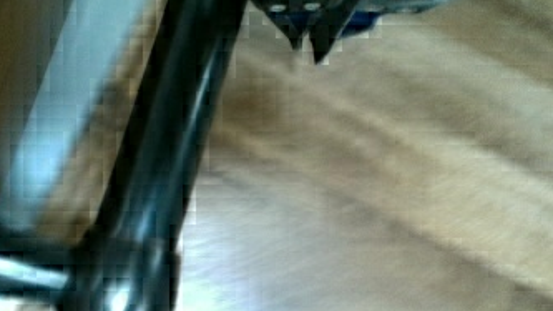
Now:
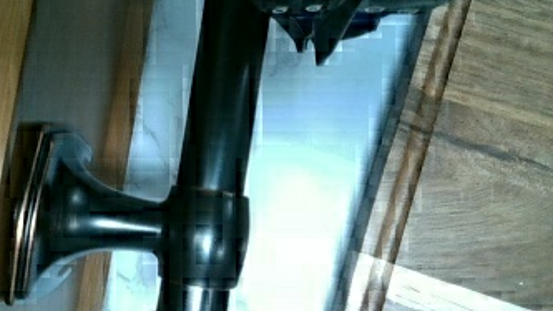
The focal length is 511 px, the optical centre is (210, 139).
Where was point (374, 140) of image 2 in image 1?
[81, 130]
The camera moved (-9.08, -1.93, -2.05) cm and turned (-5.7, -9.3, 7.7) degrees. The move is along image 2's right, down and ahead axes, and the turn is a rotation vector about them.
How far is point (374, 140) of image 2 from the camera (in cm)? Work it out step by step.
Match in image 1: (81, 130)
Lens distortion: small
Without the rotation = (81, 130) rotated by (5.7, 9.3, -7.7) degrees = (162, 91)
Shift in x = 162 - 374 = -212 px
Pixels from centre = 162 - 210 = -48 px
Depth = (focal length × move right - pixels from centre × move ahead) / shift = (511 × (-9.08) - (-48) × (-2.05)) / (-212) = (-4639.88 - 98.4) / (-212) = -4738.28 / (-212) = 22.4 cm
